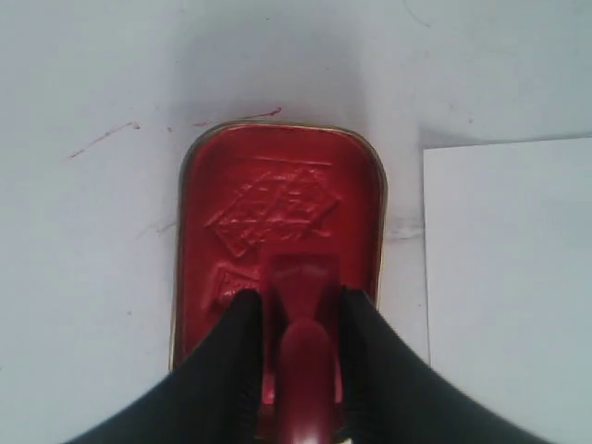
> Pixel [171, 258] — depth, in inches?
Roughly 8.1 inches.
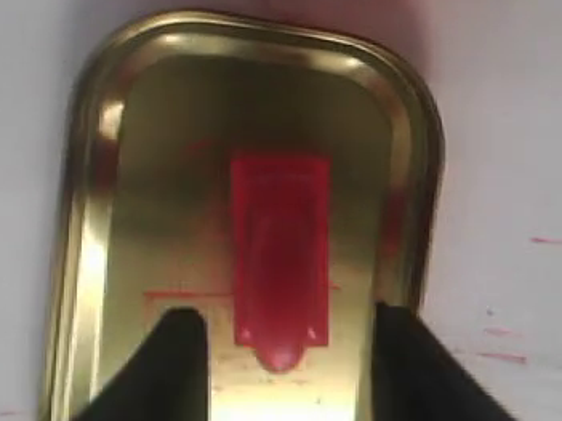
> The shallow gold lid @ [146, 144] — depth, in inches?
Roughly 7.3 inches.
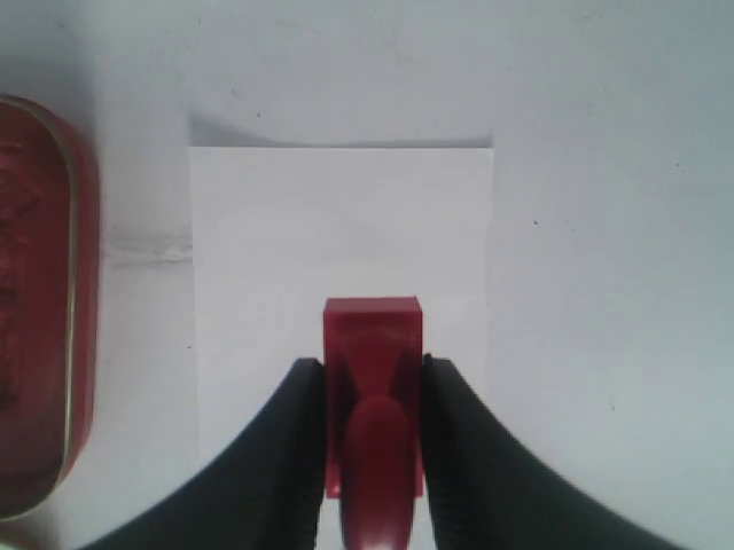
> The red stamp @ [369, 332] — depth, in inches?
Roughly 4.4 inches.
